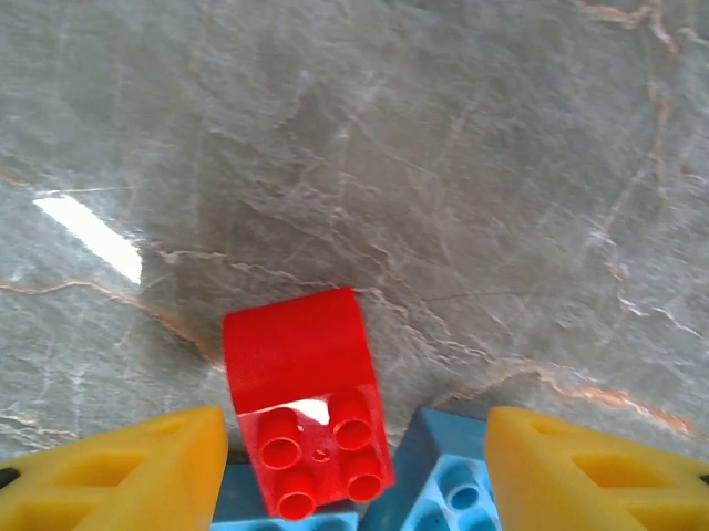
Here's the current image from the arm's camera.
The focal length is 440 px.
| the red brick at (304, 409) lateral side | Left. |
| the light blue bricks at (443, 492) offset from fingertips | Right by 0.9 inches, down by 1.0 inches and forward by 0.2 inches. |
